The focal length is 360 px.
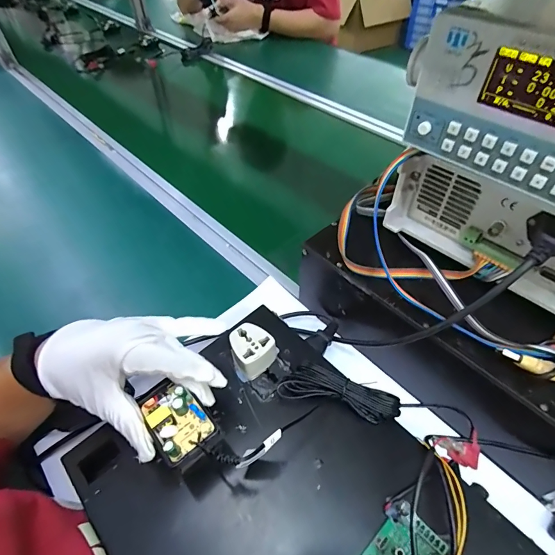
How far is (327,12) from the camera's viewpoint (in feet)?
3.712

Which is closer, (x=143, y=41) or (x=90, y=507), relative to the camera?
(x=90, y=507)

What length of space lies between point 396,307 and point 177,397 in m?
0.204

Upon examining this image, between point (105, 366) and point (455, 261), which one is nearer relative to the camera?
point (105, 366)

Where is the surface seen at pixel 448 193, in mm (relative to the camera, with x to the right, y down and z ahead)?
(157, -77, 332)

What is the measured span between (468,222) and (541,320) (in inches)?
4.67

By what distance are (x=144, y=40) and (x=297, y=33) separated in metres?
0.504

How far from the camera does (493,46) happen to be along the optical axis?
0.707 feet

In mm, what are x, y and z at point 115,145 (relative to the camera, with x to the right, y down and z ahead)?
(-344, -280, 768)

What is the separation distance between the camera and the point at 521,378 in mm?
282

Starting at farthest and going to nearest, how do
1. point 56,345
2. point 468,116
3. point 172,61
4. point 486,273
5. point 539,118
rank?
point 172,61 → point 486,273 → point 56,345 → point 468,116 → point 539,118

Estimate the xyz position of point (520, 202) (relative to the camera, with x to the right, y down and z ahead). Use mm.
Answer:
(196, -61, 290)

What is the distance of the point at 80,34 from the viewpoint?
4.335 ft

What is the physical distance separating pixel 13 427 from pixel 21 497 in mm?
105

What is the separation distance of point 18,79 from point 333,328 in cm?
123.5

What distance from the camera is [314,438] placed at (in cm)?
31.7

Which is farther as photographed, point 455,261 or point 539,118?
point 455,261

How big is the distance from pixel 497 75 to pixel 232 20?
1.171m

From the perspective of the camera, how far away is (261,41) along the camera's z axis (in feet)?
3.909

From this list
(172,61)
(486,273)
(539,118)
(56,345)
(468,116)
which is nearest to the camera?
(539,118)

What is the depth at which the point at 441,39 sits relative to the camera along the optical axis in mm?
230

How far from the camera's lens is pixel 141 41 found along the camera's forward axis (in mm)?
1207

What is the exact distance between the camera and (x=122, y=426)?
10.32 inches
